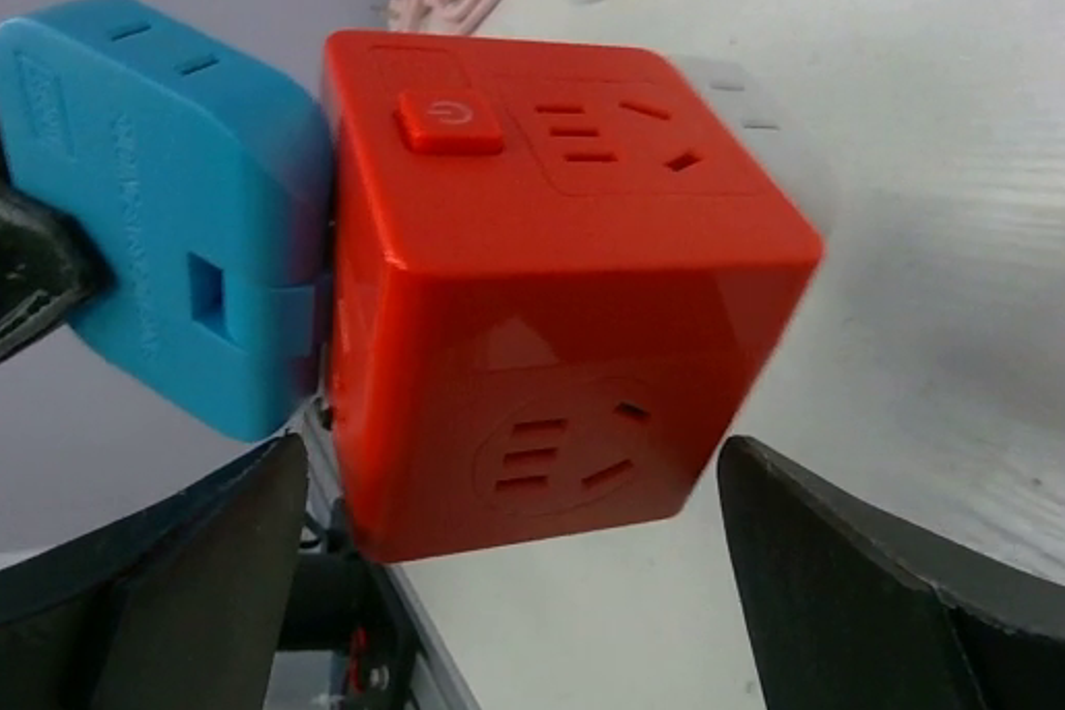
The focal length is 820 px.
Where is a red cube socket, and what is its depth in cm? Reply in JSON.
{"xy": [573, 268], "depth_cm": 9.0}
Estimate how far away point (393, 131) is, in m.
0.104
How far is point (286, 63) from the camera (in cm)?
71.0
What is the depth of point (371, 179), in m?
0.096
